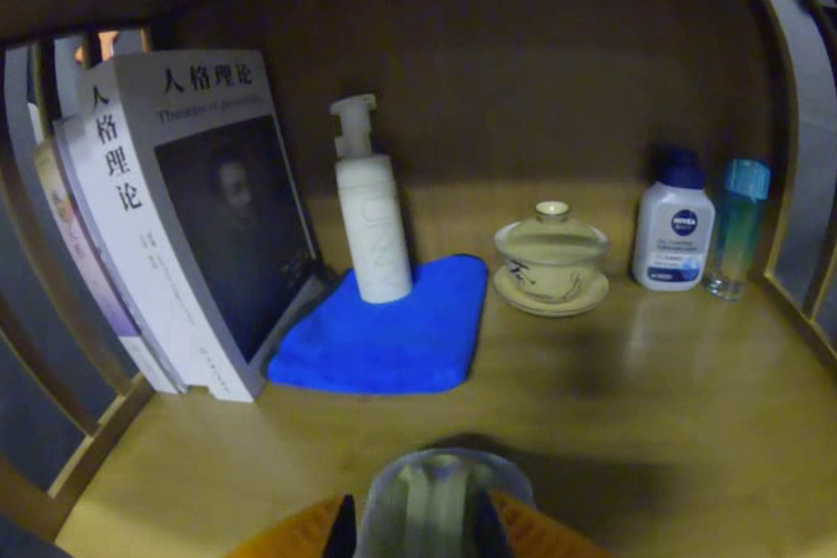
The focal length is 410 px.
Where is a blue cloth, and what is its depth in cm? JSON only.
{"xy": [371, 348], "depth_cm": 26.1}
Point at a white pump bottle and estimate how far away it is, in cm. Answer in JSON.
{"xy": [366, 183], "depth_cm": 27.2}
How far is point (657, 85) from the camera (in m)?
0.211
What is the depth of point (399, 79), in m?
0.248
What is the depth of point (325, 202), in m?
0.330
